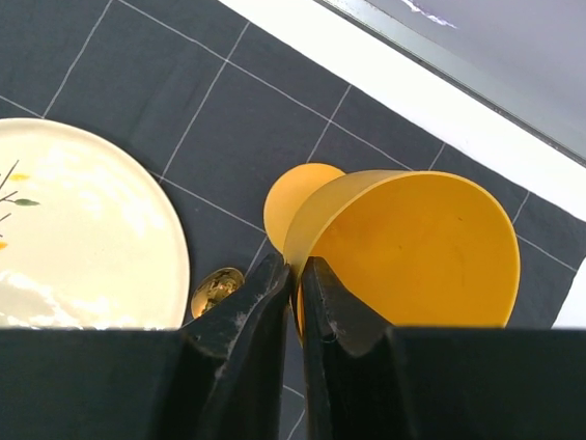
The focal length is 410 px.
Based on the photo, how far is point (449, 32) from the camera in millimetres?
320

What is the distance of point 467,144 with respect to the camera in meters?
0.33

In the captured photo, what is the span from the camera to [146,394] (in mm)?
30

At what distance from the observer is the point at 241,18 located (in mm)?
295

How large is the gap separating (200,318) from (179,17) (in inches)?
10.57

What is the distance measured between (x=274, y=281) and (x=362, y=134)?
22.4 centimetres

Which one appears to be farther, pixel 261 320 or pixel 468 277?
pixel 468 277

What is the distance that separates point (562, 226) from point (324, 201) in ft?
0.93

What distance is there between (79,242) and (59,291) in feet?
0.12

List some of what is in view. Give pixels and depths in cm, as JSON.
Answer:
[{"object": "yellow cup", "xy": [418, 247], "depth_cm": 18.2}]

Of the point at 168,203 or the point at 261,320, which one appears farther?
the point at 168,203

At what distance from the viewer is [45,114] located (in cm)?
27.8

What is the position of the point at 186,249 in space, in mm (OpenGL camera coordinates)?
(-75, -21, -287)

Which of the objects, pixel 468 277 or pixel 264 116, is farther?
pixel 264 116

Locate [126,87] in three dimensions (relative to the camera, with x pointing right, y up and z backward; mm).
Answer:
(-117, 93, -285)

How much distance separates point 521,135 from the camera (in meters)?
0.33

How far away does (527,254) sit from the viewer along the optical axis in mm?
333

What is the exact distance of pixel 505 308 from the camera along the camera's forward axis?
149 millimetres
